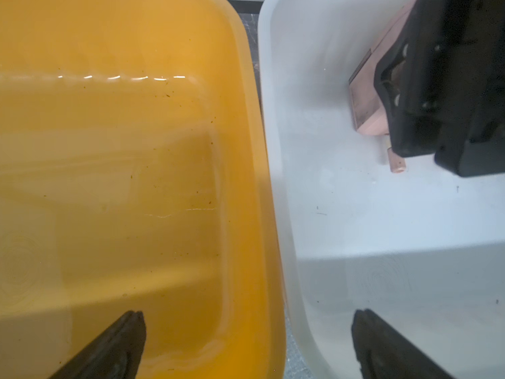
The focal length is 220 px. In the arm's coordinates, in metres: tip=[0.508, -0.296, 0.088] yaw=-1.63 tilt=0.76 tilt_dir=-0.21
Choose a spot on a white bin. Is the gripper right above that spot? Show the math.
White bin: at (422, 245)
Going straight down, the gripper lands at: (233, 296)
Error right in the picture ≈ 0.163 m
Error up in the picture ≈ 0.035 m
Picture right, in the arm's axes = (cos(yaw), sin(yaw)) = (cos(-1.63), sin(-1.63)) = (-0.059, -0.998)
Picture up, in the arm's axes = (-sin(yaw), cos(yaw)) = (0.998, -0.059)
Move = error right × picture right + error up × picture up = 0.163 × (-0.059, -0.998) + 0.035 × (0.998, -0.059) = (0.025, -0.165) m
Target = tip + move = (0.508, -0.296) + (0.025, -0.165) = (0.533, -0.461) m
Length of the move = √(0.025² + (-0.165)²) = 0.167 m
Lined up (within 0.02 m)? 0.167 ≥ 0.02, so no
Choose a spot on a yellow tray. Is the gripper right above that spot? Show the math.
Yellow tray: at (100, 193)
Going straight down, the gripper lands at: (233, 296)
Error right in the picture ≈ -0.100 m
Error up in the picture ≈ 0.069 m
Picture right, in the arm's axes = (cos(yaw), sin(yaw)) = (cos(-1.63), sin(-1.63)) = (-0.059, -0.998)
Picture up, in the arm's axes = (-sin(yaw), cos(yaw)) = (0.998, -0.059)
Move = error right × picture right + error up × picture up = -0.100 × (-0.059, -0.998) + 0.069 × (0.998, -0.059) = (0.075, 0.096) m
Target = tip + move = (0.508, -0.296) + (0.075, 0.096) = (0.583, -0.200) m
Length of the move = √(0.075² + 0.096²) = 0.122 m
Lined up (within 0.02 m)? 0.122 ≥ 0.02, so no
